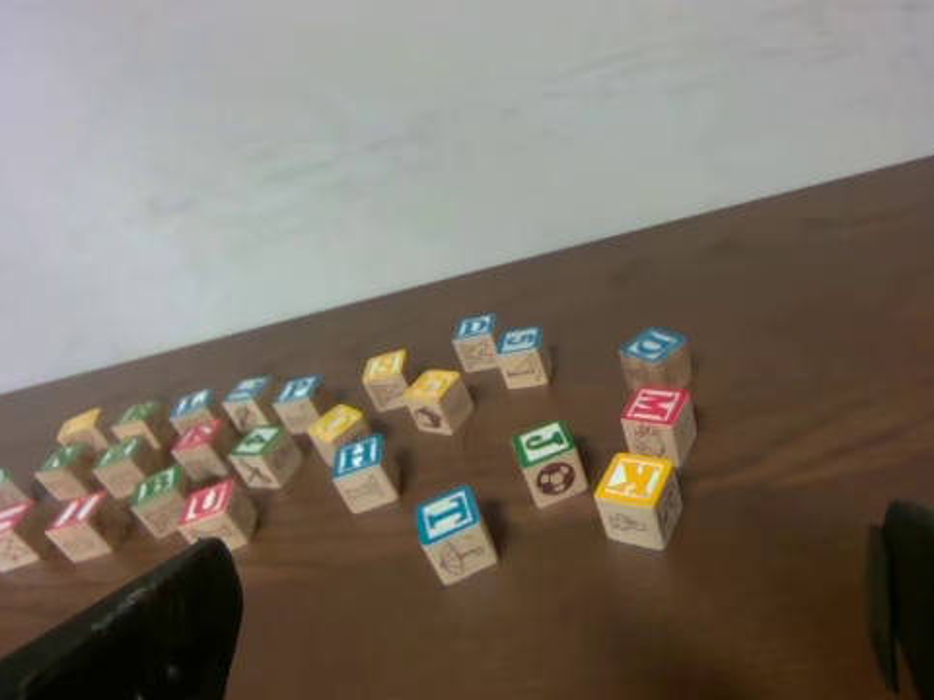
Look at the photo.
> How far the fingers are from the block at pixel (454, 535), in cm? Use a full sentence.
The gap from the gripper tips to the block at pixel (454, 535) is around 21.7 centimeters.
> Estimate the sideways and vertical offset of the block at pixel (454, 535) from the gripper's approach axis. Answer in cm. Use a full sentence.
The in-plane displacement from the gripper axis to the block at pixel (454, 535) amounts to 4.0 centimeters left and 13.6 centimeters down.
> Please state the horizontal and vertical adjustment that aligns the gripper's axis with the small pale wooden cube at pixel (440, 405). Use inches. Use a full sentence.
The alignment correction needed for the small pale wooden cube at pixel (440, 405) in the gripper's own frame is 2.5 inches left and 5.2 inches down.
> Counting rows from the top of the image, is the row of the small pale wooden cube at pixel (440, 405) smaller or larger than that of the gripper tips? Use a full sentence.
The row number is smaller for the small pale wooden cube at pixel (440, 405).
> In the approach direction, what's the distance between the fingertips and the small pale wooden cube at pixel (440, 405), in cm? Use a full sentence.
The small pale wooden cube at pixel (440, 405) lies ahead of the gripper tips, along the gripper axis, by 28.1 centimeters.
